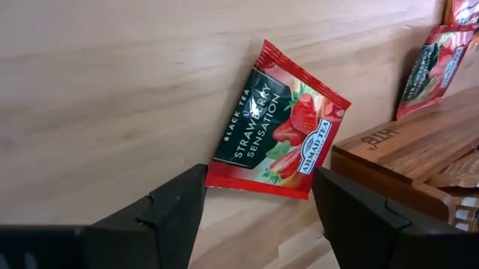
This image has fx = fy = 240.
What is the sachet's position relative to the fingertips, in the tool frame? Answer: right 0.005m, up 0.028m, back 0.006m
